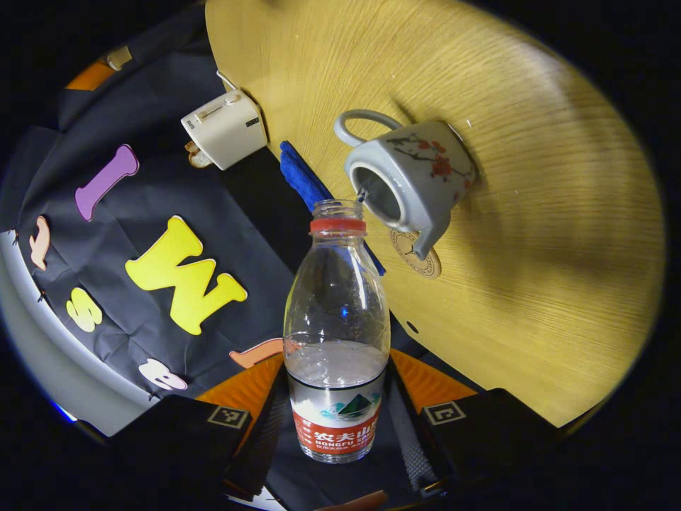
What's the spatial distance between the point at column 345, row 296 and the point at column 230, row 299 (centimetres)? 62.7 centimetres
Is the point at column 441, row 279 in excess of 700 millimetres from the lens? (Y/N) N
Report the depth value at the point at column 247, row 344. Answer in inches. 26.2 inches
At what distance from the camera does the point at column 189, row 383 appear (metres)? 0.649 metres
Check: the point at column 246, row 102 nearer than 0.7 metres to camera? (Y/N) Y
